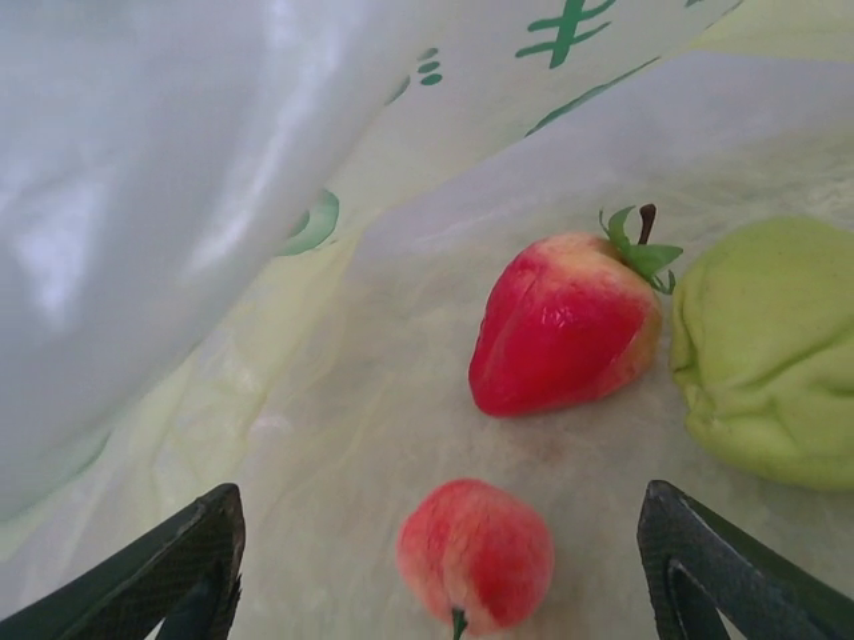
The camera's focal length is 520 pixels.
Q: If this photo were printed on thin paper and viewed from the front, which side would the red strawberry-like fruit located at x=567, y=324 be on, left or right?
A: right
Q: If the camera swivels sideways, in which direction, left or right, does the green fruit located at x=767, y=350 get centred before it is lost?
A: right
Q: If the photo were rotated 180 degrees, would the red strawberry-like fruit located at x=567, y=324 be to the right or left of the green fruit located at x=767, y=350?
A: right
